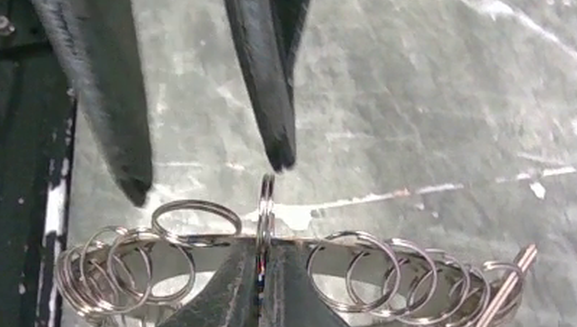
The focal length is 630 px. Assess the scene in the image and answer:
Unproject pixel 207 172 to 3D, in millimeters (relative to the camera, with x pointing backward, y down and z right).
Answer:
(-355, 6, -46)

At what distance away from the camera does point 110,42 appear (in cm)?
12.8

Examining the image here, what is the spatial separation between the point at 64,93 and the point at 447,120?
23.5 cm

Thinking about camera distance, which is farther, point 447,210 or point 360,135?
point 360,135

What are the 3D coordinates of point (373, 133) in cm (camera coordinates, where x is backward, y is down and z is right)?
(-35.0, -1.6, 4.7)

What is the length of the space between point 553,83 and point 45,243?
0.970 ft

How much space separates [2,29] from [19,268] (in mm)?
167

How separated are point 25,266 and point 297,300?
28.1 centimetres

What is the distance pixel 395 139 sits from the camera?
347mm

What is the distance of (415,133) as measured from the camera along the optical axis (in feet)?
1.136

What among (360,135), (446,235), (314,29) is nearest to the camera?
(446,235)

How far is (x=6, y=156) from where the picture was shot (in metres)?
0.378

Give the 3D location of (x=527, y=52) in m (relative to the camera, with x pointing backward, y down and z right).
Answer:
(-0.360, -0.063, 0.137)

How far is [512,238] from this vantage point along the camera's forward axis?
12.23 inches

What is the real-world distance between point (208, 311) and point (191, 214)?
0.820 ft

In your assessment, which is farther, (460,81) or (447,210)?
(460,81)

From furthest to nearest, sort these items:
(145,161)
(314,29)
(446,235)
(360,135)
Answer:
(314,29) > (360,135) > (446,235) > (145,161)

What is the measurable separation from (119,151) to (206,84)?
0.264m

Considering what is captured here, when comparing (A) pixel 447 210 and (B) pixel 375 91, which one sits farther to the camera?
(B) pixel 375 91

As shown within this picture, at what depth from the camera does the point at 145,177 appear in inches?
5.08

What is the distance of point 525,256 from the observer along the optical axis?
0.987 ft

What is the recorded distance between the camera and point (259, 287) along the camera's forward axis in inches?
4.54

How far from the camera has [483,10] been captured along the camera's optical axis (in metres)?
0.379
